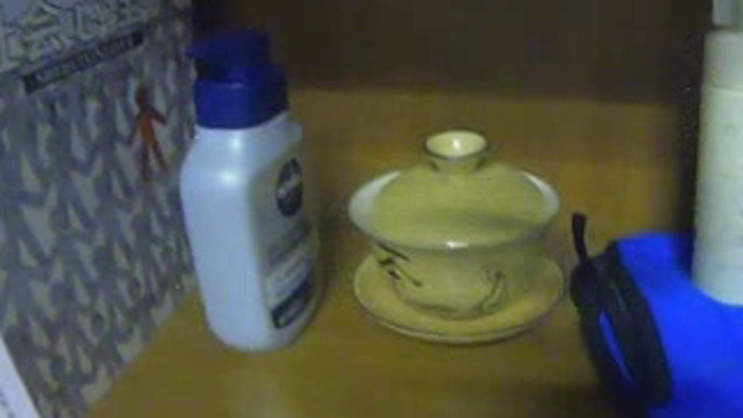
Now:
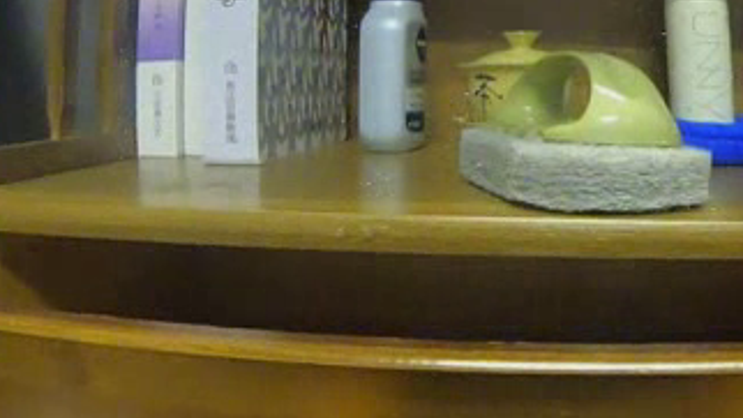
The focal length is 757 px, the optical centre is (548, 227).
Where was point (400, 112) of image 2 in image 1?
[261, 305]
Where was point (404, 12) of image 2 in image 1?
[250, 152]
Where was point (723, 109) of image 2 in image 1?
out of view
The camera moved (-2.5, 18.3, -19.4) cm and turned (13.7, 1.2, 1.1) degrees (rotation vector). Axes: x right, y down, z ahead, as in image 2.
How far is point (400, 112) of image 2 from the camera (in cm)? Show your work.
In image 1: (261, 305)
Lens distortion: too large to triangulate
Estimated depth ≈ 44.8 cm
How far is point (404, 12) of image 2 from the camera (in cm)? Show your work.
In image 1: (250, 152)
Lens distortion: too large to triangulate
Estimated depth ≈ 43.8 cm
